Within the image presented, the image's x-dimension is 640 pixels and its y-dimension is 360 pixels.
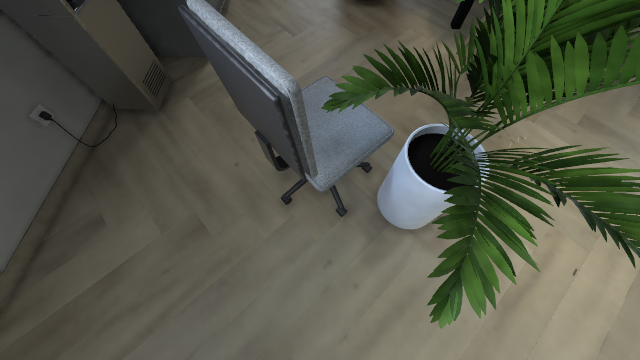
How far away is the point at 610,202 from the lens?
0.49 m

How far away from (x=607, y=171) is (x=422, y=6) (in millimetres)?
2318

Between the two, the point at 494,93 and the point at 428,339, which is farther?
the point at 428,339

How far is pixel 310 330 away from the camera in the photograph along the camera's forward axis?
1.09 meters

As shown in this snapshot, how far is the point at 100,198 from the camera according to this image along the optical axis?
1.38 metres

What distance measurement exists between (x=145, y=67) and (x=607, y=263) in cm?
283.7

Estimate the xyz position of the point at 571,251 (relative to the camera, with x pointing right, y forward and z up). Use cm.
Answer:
(131.0, 123.4, -37.3)

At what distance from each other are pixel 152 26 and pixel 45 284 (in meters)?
1.71

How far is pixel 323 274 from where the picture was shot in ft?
3.92

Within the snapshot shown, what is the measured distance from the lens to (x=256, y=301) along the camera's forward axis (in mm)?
1145

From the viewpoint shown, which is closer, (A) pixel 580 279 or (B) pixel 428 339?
(B) pixel 428 339

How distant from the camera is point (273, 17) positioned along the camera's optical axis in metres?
2.12

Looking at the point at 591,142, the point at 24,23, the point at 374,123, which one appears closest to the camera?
the point at 374,123

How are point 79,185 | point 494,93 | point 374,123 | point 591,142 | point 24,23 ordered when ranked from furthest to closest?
point 591,142
point 79,185
point 24,23
point 374,123
point 494,93

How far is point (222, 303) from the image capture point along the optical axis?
1.14 m

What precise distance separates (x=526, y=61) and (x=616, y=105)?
6.881 ft

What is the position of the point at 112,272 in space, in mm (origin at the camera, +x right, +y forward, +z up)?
(-1057, 1207, -471)

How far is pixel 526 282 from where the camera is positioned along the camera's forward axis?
1.17 meters

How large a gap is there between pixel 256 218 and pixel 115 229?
772mm

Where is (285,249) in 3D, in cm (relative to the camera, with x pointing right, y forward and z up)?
(-18.2, 124.9, -36.7)

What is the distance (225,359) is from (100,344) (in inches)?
22.86

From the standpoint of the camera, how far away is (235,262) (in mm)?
1223

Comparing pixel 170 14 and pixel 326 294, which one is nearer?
pixel 326 294
